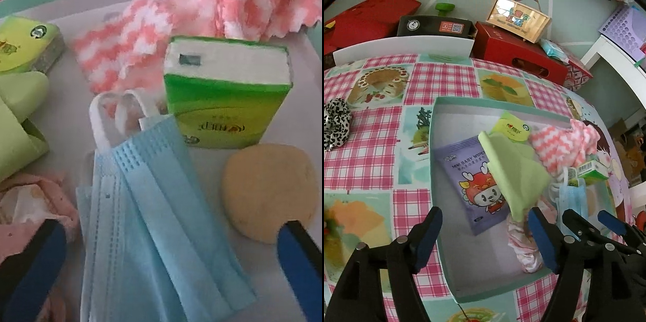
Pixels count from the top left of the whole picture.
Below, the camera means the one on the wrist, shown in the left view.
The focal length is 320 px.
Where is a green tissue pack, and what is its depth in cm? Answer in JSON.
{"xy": [226, 92], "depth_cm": 11.4}
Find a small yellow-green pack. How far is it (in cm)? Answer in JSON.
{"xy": [18, 46], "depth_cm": 17.5}
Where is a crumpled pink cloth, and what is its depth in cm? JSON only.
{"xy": [8, 222], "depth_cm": 13.0}
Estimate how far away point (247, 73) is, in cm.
11.1
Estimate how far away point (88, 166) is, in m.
0.156
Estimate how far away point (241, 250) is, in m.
0.145
